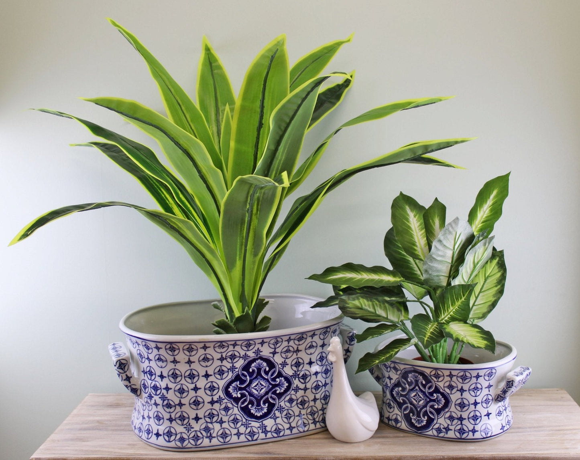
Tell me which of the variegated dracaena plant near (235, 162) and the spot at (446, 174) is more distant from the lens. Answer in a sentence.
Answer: That would be the spot at (446, 174).
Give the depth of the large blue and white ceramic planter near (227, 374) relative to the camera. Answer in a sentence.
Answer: It's 105.4cm away.
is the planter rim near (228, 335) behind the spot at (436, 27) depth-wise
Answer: No.
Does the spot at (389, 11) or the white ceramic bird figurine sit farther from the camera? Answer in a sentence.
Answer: That's the spot at (389, 11).
